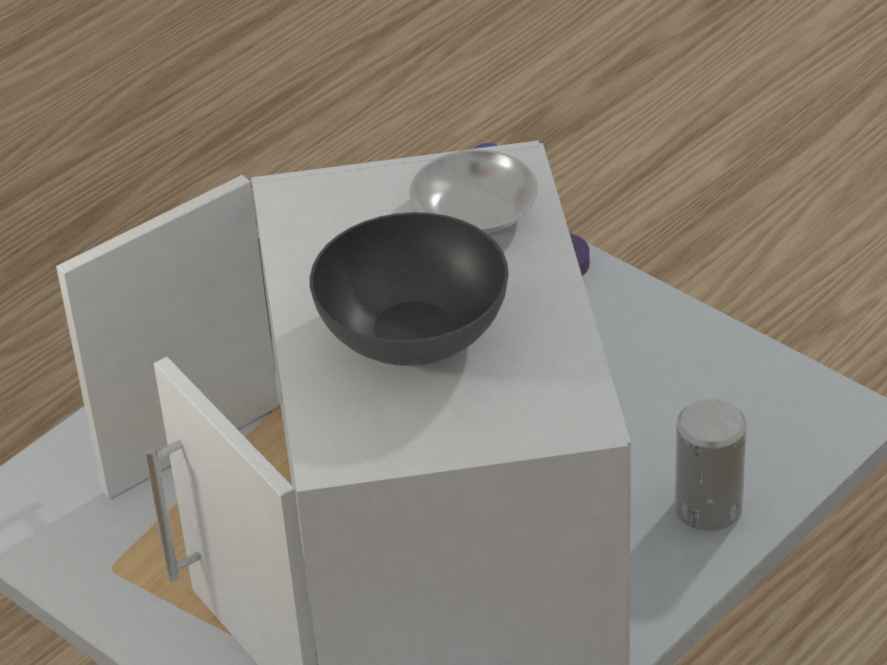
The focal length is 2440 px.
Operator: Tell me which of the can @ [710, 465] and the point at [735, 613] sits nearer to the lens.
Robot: the can @ [710, 465]
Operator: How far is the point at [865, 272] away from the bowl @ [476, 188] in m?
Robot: 1.39 metres
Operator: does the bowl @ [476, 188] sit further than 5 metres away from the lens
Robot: no
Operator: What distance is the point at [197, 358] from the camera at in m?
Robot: 2.41 metres
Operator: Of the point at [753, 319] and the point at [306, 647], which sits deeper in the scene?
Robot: the point at [753, 319]
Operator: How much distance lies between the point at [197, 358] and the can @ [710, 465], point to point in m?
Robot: 0.52 metres
